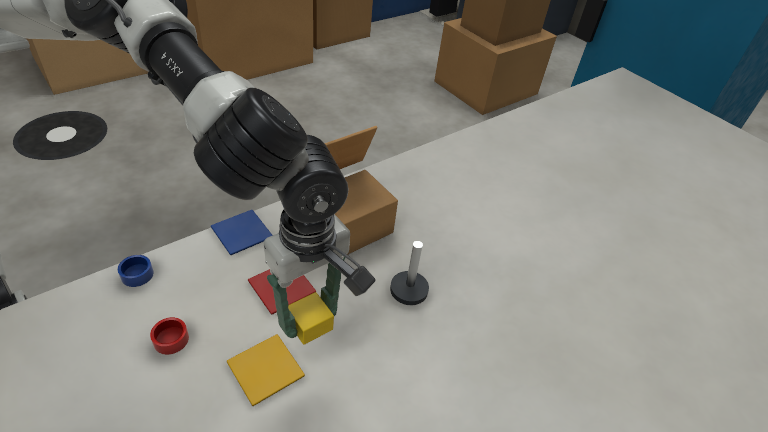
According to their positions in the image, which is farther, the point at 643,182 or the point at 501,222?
the point at 643,182

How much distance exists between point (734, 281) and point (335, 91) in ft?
7.18

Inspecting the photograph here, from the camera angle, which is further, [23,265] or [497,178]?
[23,265]

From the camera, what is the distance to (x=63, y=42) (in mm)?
2473

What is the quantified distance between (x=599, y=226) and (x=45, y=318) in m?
1.06

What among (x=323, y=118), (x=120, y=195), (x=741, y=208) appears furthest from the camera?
(x=323, y=118)

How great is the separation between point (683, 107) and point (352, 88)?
174.5 cm

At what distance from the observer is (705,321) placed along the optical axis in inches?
38.22

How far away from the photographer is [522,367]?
2.843ft

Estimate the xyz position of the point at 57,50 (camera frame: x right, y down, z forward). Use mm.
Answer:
(-1541, -781, 2478)

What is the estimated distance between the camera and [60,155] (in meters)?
2.27

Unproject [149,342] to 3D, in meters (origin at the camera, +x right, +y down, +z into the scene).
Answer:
(-0.375, 0.202, 0.839)

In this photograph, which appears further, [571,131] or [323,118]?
[323,118]

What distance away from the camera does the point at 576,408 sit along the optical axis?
822mm

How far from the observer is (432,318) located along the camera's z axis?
921 millimetres

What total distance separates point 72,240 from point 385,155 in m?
1.33

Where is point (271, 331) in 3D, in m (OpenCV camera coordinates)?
(-0.187, 0.192, 0.874)

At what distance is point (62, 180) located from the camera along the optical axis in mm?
2156

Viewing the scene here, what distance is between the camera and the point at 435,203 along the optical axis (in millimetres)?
1141

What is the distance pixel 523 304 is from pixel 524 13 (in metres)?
2.06

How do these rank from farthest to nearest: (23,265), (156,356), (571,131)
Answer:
1. (23,265)
2. (571,131)
3. (156,356)

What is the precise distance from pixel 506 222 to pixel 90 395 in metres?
0.81

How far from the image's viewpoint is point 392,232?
106.1 centimetres
